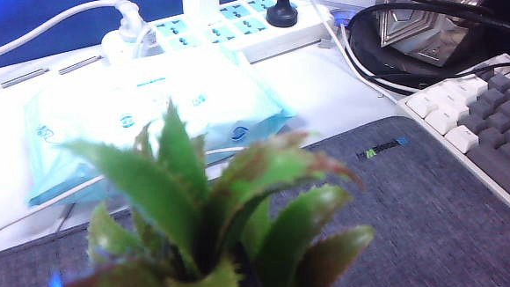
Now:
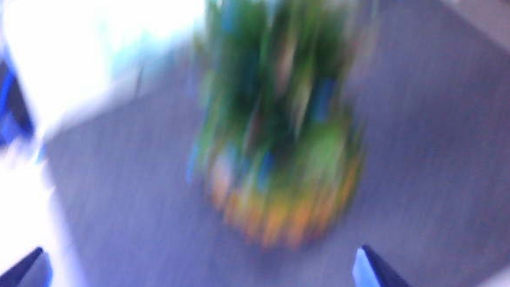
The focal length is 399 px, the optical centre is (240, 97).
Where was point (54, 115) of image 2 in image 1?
out of view
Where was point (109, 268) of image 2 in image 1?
out of view
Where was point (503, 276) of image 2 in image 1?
out of view
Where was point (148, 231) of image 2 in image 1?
out of view
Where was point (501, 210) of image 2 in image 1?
out of view
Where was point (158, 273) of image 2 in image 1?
out of view
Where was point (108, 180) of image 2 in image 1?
out of view
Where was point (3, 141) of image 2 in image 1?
out of view
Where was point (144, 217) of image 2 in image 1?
out of view
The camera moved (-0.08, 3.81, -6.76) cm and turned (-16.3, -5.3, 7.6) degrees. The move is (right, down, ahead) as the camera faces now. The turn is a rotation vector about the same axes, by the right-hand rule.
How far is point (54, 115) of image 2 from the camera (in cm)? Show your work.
Same point in image 1: out of view, so can't triangulate
Estimated depth ≈ 38.8 cm
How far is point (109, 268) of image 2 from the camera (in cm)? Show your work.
Same point in image 1: out of view, so can't triangulate
Estimated depth ≈ 29.1 cm
